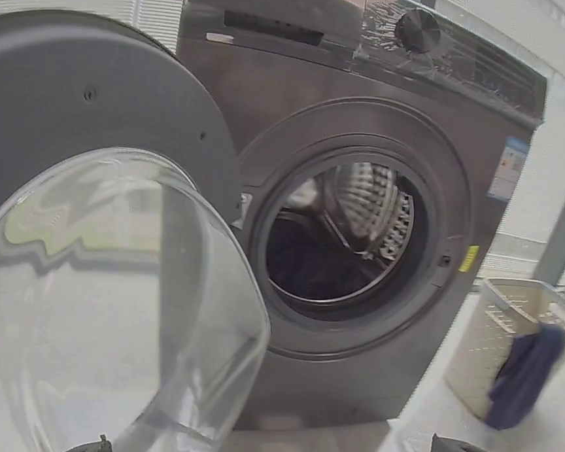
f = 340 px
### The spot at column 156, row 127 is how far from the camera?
about 23.7 centimetres

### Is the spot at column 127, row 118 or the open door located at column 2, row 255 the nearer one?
the open door located at column 2, row 255

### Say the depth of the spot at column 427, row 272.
about 58.4 centimetres

